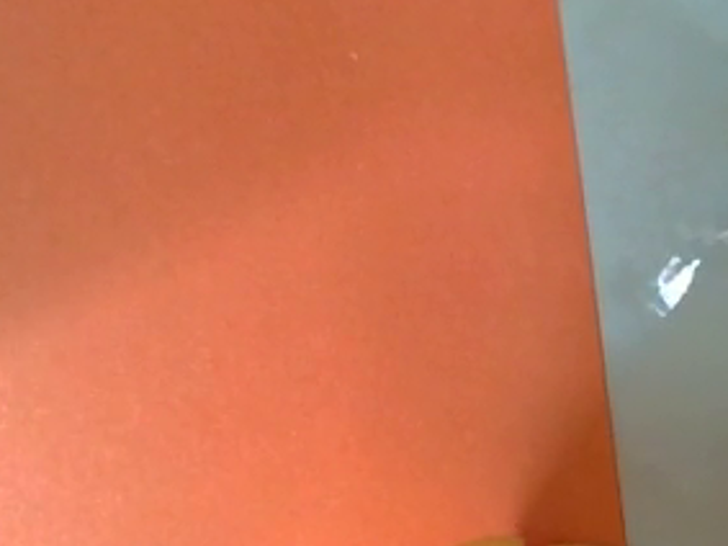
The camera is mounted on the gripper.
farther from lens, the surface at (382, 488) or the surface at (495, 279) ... The surface at (382, 488)
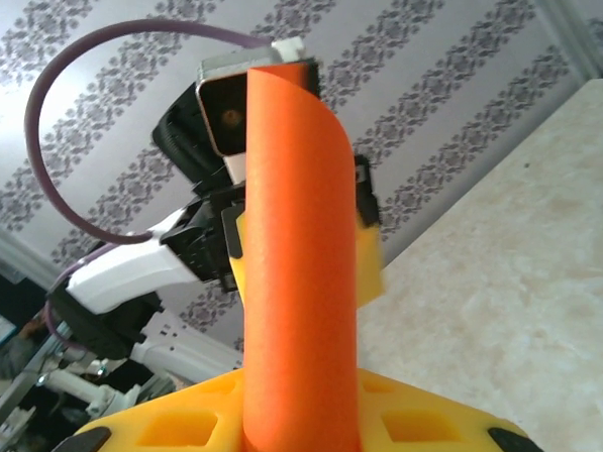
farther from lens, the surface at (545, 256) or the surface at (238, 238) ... The surface at (545, 256)
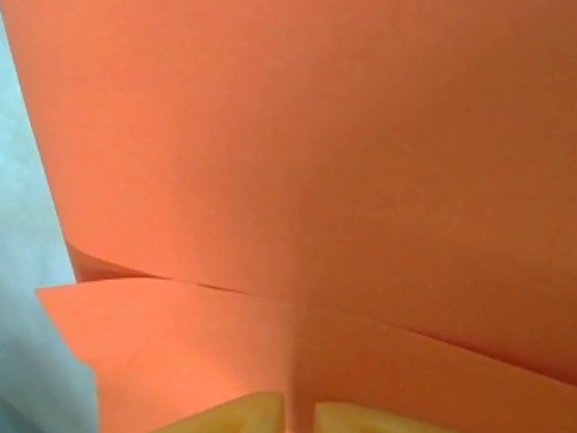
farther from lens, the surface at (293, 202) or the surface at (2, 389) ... The surface at (2, 389)
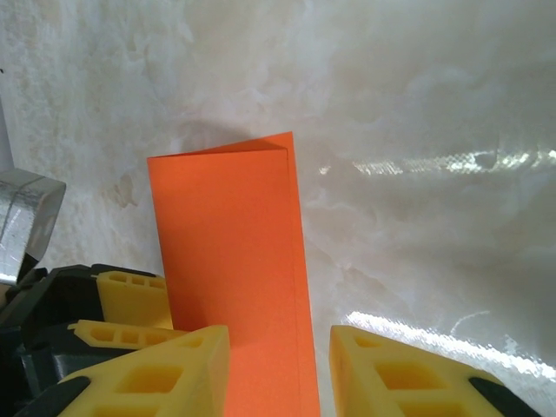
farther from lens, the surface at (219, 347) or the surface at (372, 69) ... The surface at (372, 69)
